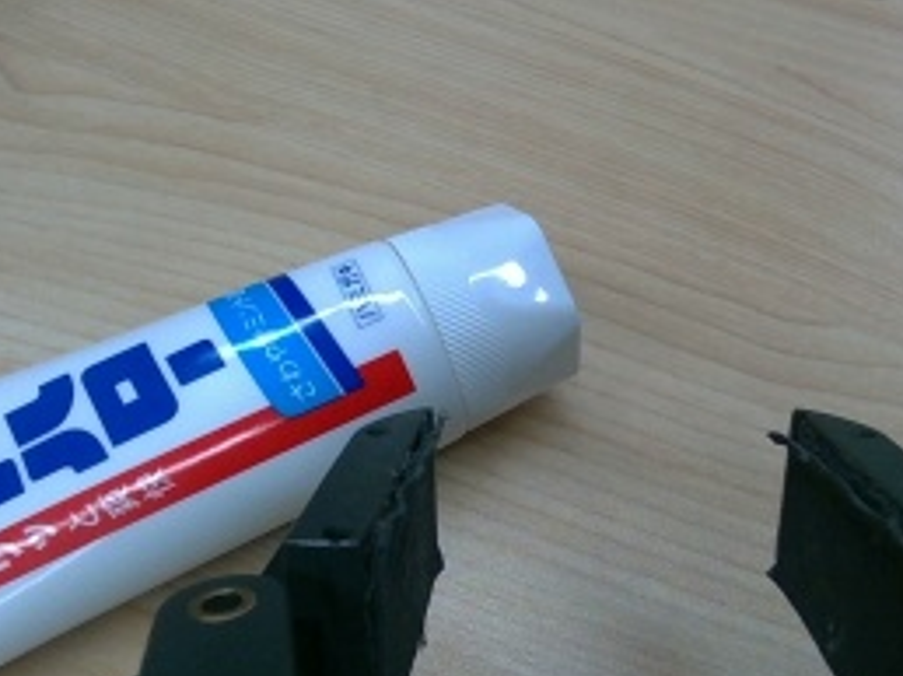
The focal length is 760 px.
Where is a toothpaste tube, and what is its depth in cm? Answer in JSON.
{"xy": [159, 432], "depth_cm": 11.8}
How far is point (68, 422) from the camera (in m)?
0.120
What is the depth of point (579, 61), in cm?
22.7
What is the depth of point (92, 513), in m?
0.115
